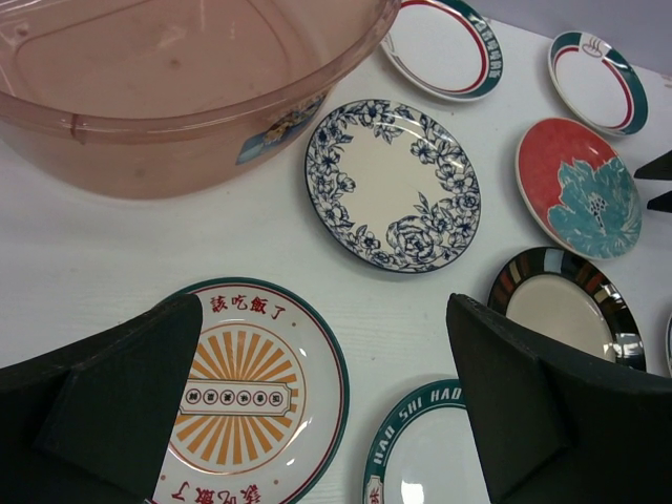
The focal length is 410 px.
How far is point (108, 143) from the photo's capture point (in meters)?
0.25

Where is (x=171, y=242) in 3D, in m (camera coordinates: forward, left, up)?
(0.382, 0.156, 0.014)

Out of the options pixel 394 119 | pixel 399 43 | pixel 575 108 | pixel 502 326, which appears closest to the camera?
pixel 502 326

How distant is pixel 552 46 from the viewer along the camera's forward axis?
63.5 centimetres

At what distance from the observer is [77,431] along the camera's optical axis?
0.08 metres

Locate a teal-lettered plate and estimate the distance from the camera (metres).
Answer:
(440, 452), 0.396 metres

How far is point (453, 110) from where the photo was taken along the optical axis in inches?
21.51

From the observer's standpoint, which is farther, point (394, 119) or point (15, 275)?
point (394, 119)

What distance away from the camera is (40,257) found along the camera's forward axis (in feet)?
1.13

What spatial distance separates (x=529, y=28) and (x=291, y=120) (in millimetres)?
527

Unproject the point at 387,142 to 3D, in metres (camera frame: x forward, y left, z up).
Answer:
(0.491, -0.059, 0.138)

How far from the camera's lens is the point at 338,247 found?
1.419 feet

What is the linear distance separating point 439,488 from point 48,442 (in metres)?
0.39

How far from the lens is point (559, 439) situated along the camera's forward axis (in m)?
0.07

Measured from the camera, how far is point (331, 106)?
1.593ft

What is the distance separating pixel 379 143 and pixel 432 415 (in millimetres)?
306

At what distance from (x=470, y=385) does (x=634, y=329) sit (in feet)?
1.61

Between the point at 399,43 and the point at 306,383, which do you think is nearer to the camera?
the point at 306,383

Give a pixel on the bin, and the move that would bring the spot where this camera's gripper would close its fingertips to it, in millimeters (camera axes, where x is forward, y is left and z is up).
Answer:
(156,95), offset (273, 183, 185)

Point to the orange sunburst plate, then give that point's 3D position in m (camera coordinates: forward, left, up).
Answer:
(236, 394), at (0.355, 0.089, -0.119)
